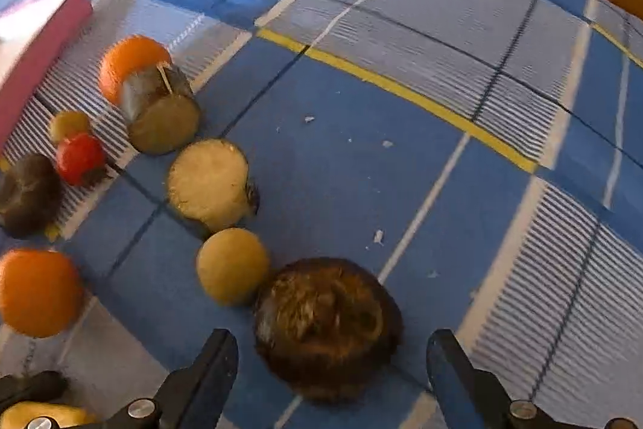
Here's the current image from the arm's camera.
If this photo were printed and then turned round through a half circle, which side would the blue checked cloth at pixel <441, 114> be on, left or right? Left.
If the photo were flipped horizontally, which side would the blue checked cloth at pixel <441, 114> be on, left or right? Left.
